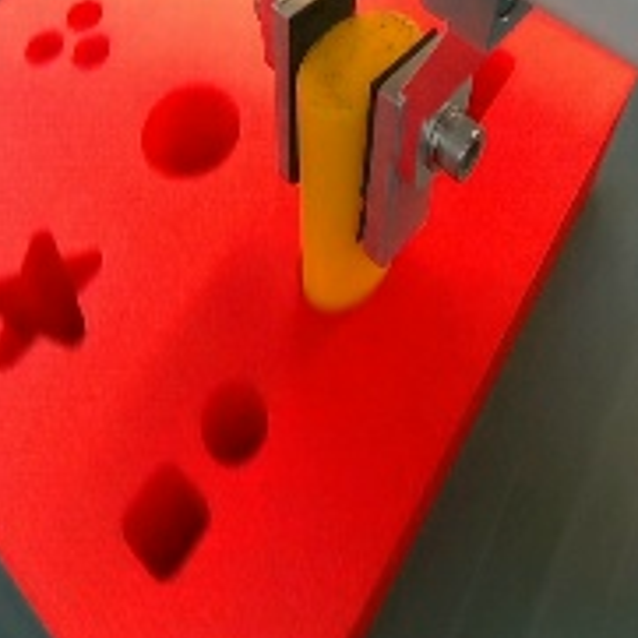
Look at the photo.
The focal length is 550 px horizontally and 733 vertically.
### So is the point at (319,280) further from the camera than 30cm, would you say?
No.

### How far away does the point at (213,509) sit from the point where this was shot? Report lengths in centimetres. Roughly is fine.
14cm.

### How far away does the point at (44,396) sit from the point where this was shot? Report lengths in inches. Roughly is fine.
6in.

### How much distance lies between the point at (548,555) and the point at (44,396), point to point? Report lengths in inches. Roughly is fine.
6in.

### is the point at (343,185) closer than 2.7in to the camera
No.

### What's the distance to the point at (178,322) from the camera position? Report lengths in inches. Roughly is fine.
6in.

